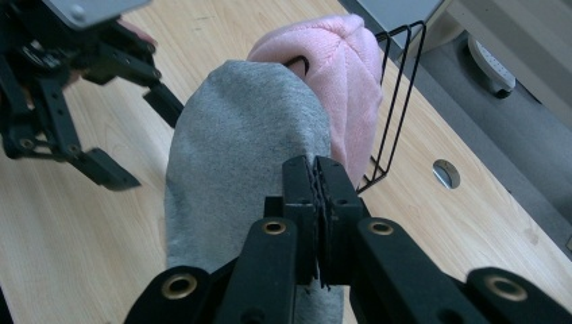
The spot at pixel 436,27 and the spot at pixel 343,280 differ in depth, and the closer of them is the spot at pixel 343,280.
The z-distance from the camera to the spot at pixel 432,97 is 148.2cm.
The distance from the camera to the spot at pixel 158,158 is 33.3cm.
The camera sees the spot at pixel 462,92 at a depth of 156.6cm.
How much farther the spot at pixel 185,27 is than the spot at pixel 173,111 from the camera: 17.7cm.
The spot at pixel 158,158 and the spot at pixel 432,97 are 149.0cm apart.
